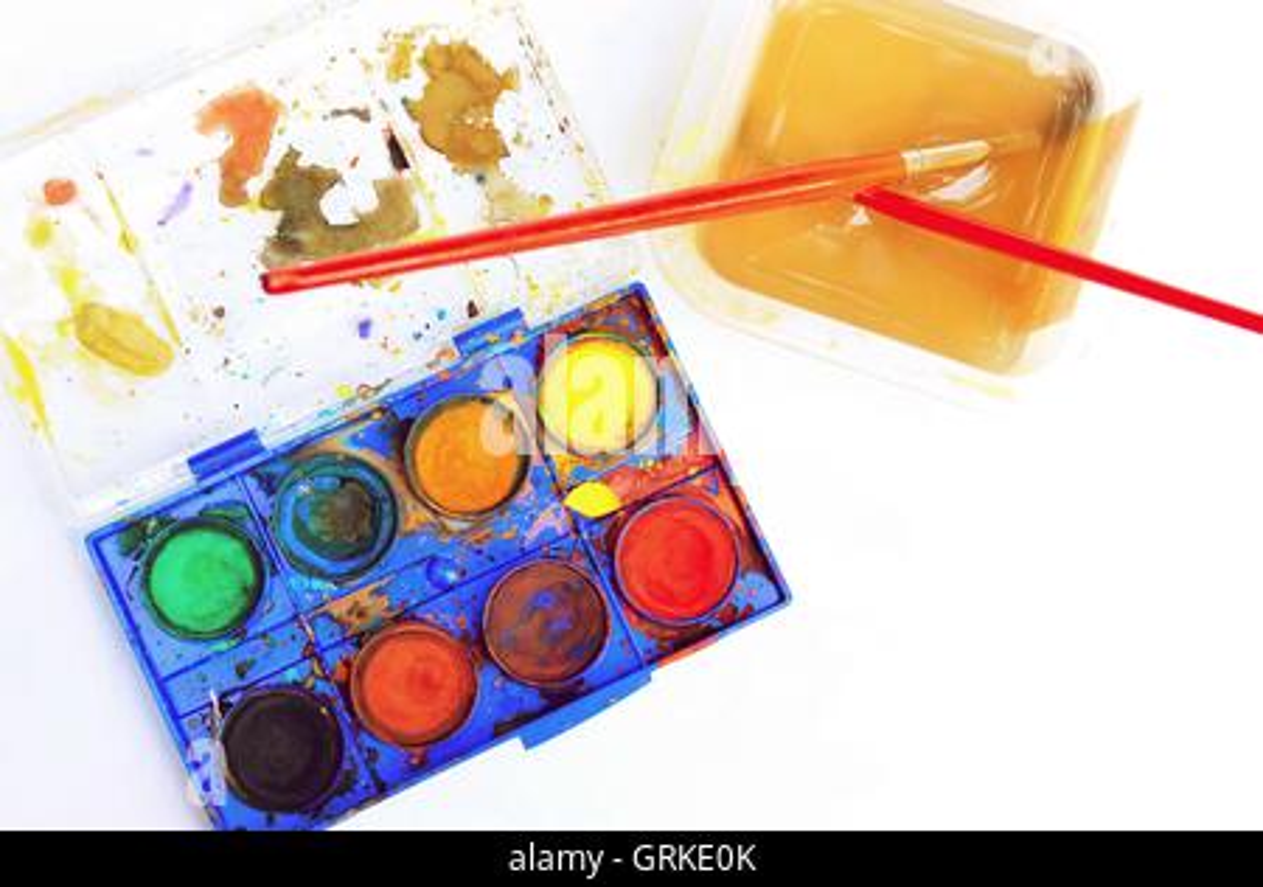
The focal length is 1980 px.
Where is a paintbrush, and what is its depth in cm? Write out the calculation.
Pixel: (646, 211)
Edge pixels: (265, 284), (1028, 144)
Size in pixels = √((1028 − 265)² + (284 − 144)²) = 776 px
True size ≈ 16.6 cm
Depth = focal length × true size / size in pixels = 1980 × 16.6 / 776 = 42.4 cm
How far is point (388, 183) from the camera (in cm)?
45.4
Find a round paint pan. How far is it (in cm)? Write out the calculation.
Pixel: (282, 750)
Edge pixels: (265, 691), (301, 812)
Size in pixels = √((301 − 265)² + (812 − 691)²) = 126 px
True size ≈ 2.8 cm
Depth = focal length × true size / size in pixels = 1980 × 2.8 / 126 = 44.0 cm
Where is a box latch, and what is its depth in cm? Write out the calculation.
Pixel: (582, 711)
Edge pixels: (523, 742), (649, 675)
Size in pixels = √((649 − 523)² + (742 − 675)²) = 143 px
True size ≈ 3.3 cm
Depth = focal length × true size / size in pixels = 1980 × 3.3 / 143 = 45.7 cm
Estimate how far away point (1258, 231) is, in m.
0.479
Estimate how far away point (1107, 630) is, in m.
0.481
